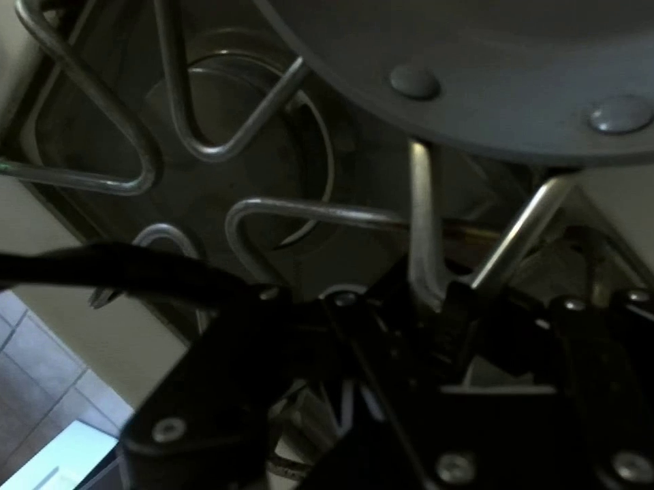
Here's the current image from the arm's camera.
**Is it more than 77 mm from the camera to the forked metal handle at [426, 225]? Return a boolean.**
true

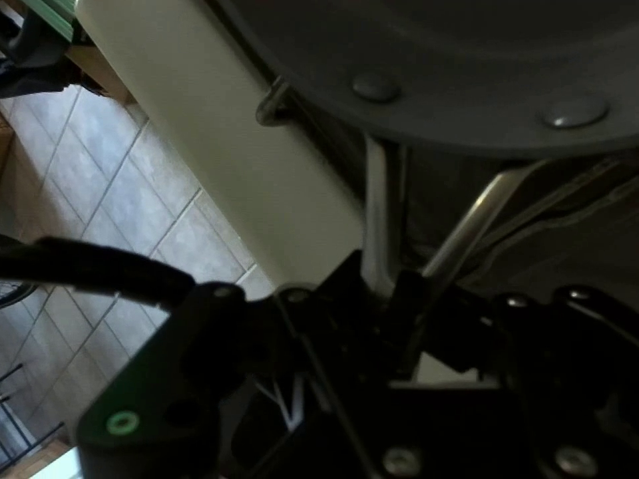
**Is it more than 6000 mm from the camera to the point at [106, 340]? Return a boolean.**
false

